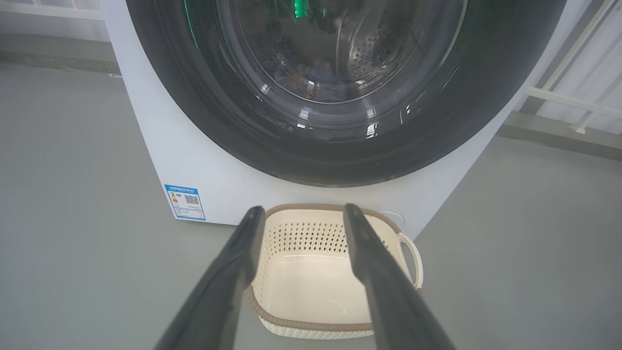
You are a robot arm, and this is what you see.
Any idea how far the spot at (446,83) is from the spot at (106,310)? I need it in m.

My estimate is 0.661 m.

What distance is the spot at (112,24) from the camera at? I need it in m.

The spot at (112,24) sits about 0.299 m away.

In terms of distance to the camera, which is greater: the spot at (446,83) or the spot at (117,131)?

The spot at (117,131), I'd say.

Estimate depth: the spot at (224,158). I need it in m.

Its depth is about 0.425 m.

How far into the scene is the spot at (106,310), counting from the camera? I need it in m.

I'd say 0.406 m.

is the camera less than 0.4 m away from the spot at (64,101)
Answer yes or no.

No

